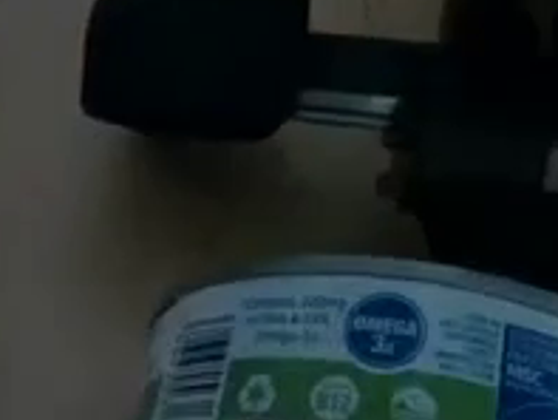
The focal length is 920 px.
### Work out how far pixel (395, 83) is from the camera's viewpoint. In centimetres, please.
About 17.5 cm.

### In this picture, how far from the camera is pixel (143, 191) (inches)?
About 8.0 in.

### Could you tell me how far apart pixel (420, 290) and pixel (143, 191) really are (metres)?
About 0.091 m.

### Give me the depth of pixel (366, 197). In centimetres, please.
About 21.9 cm.

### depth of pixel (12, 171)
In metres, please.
About 0.197 m.

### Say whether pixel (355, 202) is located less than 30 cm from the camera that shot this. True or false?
True.

